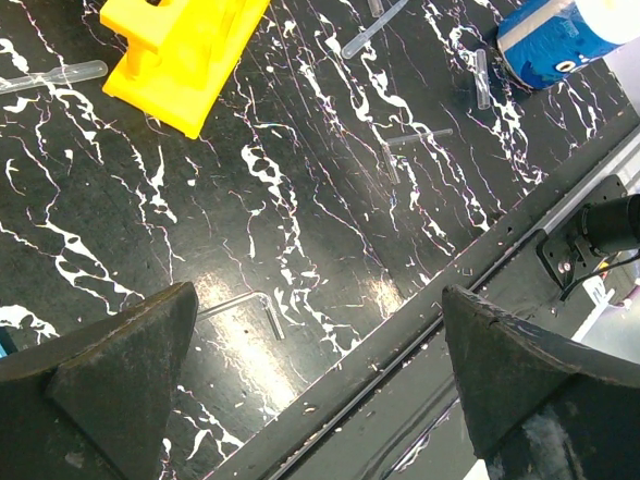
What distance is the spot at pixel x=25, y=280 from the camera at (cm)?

29.0 centimetres

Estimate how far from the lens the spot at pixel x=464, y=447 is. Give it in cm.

39.9 centimetres

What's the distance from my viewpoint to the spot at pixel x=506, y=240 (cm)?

48.9 centimetres

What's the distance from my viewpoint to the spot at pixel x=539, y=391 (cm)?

8.2 centimetres

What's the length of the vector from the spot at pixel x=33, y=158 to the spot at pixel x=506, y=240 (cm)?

46.6 centimetres

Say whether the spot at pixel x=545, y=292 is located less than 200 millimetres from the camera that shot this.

nope

